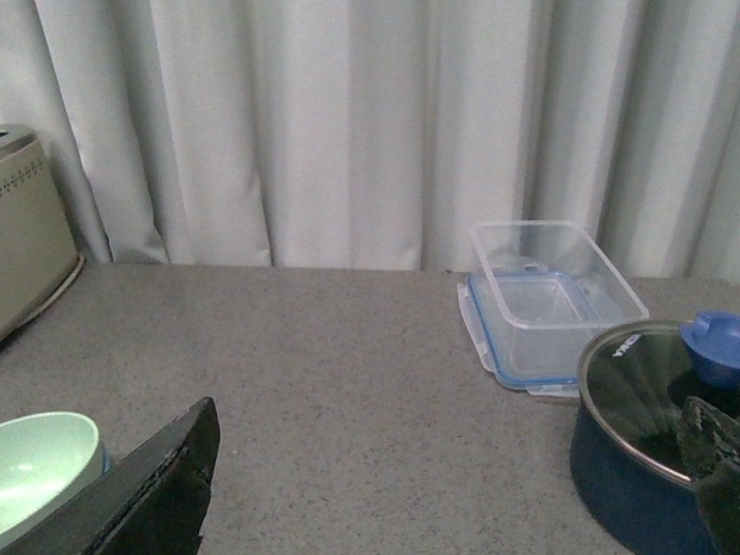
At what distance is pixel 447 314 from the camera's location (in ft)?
2.000

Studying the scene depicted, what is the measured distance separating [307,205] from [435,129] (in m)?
0.172

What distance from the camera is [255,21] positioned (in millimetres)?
583

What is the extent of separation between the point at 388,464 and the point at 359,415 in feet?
0.198

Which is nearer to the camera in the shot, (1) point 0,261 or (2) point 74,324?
(1) point 0,261

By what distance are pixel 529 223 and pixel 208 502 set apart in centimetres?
60.5

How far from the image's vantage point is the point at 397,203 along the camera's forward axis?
65.8cm

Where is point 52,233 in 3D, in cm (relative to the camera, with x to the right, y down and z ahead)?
(-36.7, -5.1, 65.6)

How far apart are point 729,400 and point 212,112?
54.1 centimetres

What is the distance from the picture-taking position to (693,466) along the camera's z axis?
9.4 cm

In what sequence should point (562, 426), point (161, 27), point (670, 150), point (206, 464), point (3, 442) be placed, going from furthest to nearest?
point (670, 150) > point (161, 27) > point (562, 426) > point (3, 442) > point (206, 464)

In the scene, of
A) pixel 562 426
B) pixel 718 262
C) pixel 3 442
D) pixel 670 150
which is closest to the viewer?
pixel 3 442

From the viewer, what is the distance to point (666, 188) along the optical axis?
0.630 m

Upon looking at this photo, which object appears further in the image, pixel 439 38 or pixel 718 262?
pixel 718 262

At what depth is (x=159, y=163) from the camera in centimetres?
67.1

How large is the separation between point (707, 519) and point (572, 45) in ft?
1.941

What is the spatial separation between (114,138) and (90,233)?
14.9 cm

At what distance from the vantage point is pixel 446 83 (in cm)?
60.4

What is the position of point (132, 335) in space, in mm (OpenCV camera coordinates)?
(-251, 62, 598)

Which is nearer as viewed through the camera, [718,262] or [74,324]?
[74,324]

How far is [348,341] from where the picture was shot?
57.3 cm

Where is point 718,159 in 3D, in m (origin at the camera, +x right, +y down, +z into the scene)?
(0.399, -0.136, 0.621)

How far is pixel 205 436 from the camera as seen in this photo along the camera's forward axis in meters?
0.095
